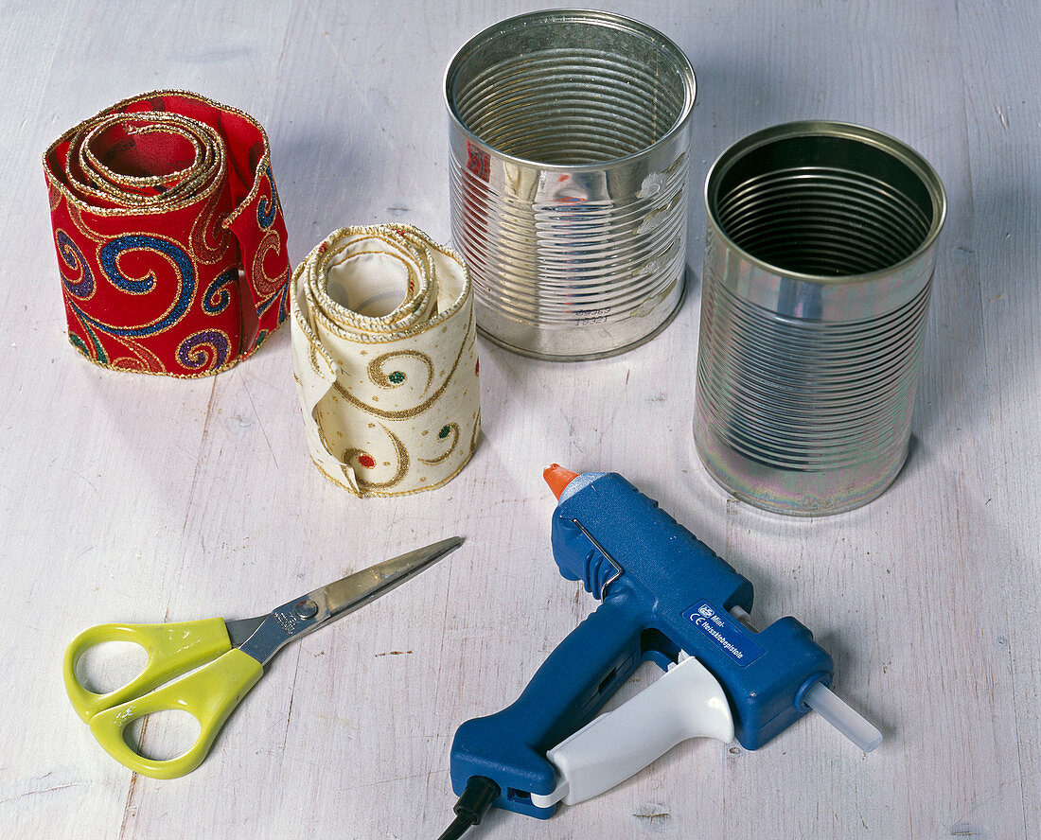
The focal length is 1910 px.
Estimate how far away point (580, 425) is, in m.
0.750
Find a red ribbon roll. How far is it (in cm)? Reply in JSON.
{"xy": [168, 235], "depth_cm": 71.2}
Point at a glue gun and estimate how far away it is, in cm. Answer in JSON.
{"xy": [626, 633], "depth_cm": 65.1}
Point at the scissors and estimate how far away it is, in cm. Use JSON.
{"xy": [216, 659], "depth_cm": 66.2}
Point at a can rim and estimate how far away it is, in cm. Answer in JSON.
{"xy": [581, 19], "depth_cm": 76.1}
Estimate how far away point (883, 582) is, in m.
0.691
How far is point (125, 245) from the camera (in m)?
0.713
